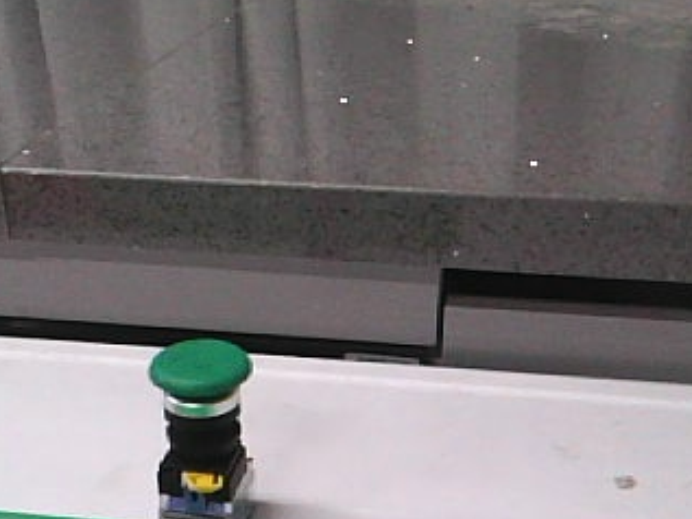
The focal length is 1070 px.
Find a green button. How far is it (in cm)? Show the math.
Location: (197, 371)
Opposite edges: (151, 369), (249, 369)
Span in the image = 249 − 151 = 98 px
True span ≈ 3.6 cm
Depth = focal length × true span ÷ span in the image = 1070 × 3.6 ÷ 98 = 39.3 cm
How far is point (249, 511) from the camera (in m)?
0.44
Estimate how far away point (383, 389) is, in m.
0.53
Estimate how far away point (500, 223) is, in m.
0.51
